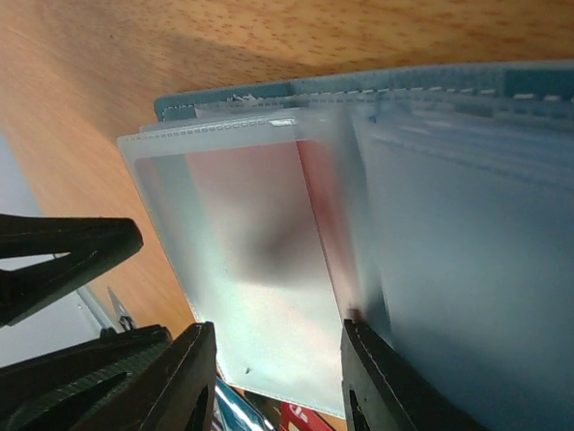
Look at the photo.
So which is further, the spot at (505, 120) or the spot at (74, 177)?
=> spot at (74, 177)
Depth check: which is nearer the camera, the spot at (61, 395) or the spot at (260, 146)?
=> spot at (260, 146)
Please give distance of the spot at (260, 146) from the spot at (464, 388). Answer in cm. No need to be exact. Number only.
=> 6
